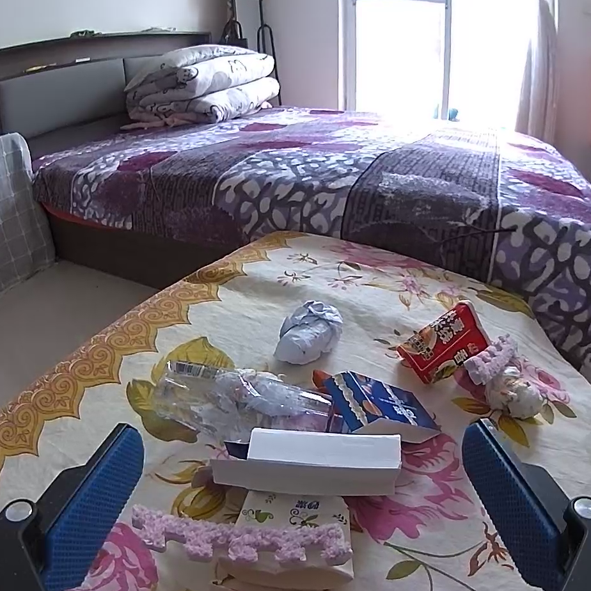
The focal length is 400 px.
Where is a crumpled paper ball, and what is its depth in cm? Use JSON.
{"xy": [308, 330], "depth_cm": 39.7}
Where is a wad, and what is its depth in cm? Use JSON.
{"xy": [510, 391], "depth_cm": 33.0}
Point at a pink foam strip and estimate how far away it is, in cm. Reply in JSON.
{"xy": [241, 536], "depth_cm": 21.0}
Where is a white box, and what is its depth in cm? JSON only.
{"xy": [311, 461], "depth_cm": 24.4}
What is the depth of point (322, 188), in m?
0.687
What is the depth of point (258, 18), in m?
2.236
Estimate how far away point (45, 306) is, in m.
1.003
